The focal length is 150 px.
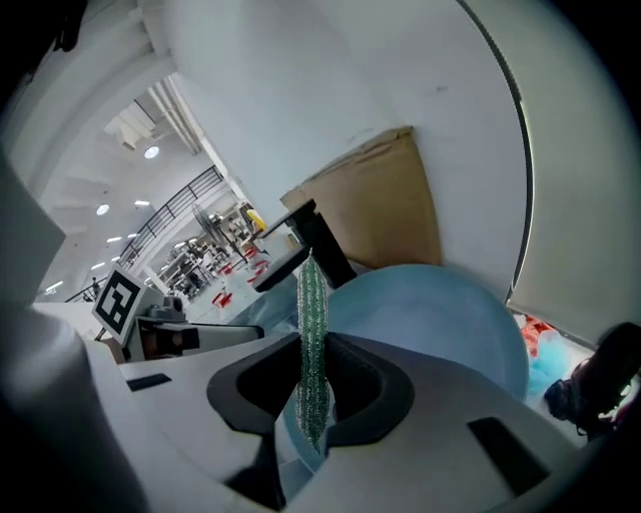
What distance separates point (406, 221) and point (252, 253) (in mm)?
1247

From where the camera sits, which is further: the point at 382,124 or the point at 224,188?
the point at 224,188

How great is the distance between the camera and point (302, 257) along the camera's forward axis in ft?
0.760

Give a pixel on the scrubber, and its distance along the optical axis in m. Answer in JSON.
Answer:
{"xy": [312, 331], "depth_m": 0.097}

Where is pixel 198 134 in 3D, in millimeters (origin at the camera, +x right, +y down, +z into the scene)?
(-3612, -3650, 3097)

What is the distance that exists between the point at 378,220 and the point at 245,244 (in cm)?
240.4

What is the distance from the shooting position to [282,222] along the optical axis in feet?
0.703

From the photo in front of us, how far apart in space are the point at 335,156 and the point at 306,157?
10.0 centimetres

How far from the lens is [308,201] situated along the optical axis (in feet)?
0.728

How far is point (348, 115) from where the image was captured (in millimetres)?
157

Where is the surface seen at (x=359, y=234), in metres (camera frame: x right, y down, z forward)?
(0.077, -0.040, 0.282)

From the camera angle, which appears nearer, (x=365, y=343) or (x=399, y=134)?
(x=365, y=343)

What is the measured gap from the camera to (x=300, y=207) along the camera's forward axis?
21.8cm

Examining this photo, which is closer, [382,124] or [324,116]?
[382,124]

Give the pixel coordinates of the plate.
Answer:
(441, 321)

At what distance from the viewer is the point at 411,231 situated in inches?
6.79

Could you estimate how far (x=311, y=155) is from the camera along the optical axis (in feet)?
0.925

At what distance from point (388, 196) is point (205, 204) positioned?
600.7 centimetres

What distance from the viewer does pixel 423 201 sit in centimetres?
13.5
